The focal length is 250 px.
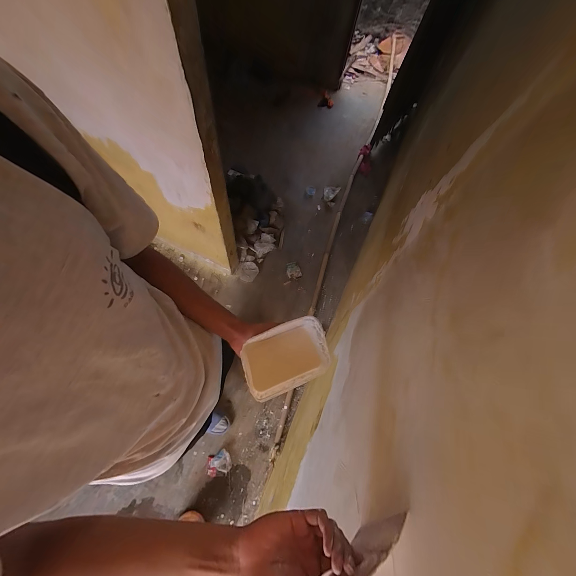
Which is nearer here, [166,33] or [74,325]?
[74,325]

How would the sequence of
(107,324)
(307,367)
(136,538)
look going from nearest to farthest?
1. (107,324)
2. (136,538)
3. (307,367)

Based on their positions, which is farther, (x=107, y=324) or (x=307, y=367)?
(x=307, y=367)

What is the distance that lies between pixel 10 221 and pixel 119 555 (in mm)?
378

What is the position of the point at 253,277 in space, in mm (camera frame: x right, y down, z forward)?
(-217, -64, 1563)

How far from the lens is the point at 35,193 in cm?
18.6

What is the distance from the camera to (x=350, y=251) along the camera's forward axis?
1705mm

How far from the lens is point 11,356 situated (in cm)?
17.4

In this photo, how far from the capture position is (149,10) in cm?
52.3

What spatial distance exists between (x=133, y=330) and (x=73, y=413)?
93 mm

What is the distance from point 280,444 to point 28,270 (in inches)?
52.57

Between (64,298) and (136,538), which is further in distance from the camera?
(136,538)

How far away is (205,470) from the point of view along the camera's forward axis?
3.866 ft

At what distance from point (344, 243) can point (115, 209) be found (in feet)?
5.250

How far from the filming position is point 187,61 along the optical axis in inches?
23.29

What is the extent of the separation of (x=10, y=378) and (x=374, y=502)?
1.418 feet

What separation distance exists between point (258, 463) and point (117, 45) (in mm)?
1622

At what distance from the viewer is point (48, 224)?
7.55 inches

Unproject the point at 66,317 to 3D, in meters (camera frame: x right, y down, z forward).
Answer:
(-0.187, 0.025, 0.208)

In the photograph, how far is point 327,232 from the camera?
5.793 ft

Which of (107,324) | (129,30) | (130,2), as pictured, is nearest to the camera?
(107,324)

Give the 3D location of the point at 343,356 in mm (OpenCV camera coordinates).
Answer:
(214, 261, 937)

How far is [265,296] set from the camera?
1582mm
